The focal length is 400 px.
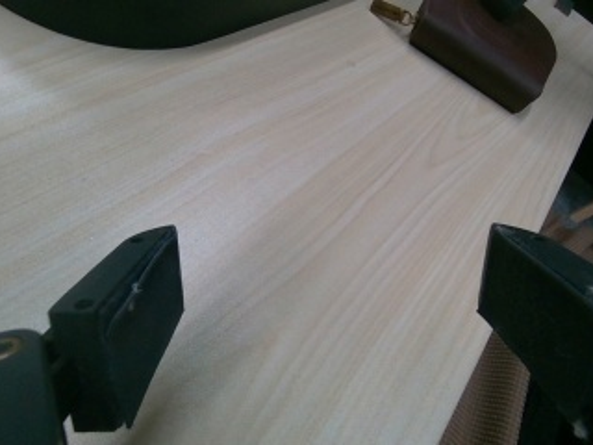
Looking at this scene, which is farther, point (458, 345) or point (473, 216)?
point (473, 216)

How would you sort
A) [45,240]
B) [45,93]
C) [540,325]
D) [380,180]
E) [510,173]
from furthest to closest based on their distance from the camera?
[510,173] → [380,180] → [45,93] → [45,240] → [540,325]

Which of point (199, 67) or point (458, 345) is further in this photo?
point (199, 67)

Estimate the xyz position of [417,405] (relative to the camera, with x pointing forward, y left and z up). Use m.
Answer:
(0.150, -0.045, -0.068)

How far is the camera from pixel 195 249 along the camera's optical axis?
15.0 centimetres

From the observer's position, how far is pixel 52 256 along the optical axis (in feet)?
0.428

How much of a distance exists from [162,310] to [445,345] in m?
0.128

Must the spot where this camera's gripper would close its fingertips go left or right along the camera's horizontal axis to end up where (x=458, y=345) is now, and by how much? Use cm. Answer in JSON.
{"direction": "right", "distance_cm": 6.0}

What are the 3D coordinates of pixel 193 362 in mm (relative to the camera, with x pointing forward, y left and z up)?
(130, 33, -46)

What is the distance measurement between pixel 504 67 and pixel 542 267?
0.254 metres

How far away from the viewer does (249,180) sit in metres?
0.175

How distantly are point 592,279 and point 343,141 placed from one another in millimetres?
152

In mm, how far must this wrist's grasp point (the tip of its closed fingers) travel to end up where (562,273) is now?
56

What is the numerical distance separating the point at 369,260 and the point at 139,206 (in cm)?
9.8

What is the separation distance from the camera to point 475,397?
220 millimetres

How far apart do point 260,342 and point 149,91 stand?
0.401 ft

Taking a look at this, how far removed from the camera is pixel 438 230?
20.2cm

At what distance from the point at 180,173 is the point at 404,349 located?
116mm

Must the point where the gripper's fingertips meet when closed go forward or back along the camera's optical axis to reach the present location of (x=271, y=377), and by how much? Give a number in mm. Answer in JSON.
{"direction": "forward", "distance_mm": 24}

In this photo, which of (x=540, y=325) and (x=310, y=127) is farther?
(x=310, y=127)

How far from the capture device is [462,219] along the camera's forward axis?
213mm

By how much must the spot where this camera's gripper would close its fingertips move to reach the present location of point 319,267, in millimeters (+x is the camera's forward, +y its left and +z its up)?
(53, 0, -12)

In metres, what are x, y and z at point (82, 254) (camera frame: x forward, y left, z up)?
(0.134, 0.072, -0.011)

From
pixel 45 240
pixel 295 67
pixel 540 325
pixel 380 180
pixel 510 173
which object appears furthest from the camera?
pixel 510 173

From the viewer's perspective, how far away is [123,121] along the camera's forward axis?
0.551 ft

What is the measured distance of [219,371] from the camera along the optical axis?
131 mm

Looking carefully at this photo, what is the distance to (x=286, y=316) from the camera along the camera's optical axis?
0.491ft
